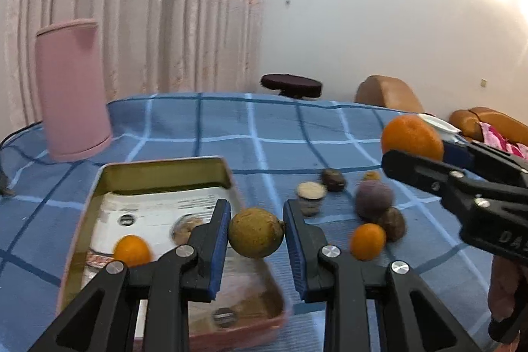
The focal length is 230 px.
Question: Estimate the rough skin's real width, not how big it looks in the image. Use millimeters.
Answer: 26

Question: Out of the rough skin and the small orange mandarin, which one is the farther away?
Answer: small orange mandarin

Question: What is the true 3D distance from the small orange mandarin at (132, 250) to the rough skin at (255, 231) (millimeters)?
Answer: 120

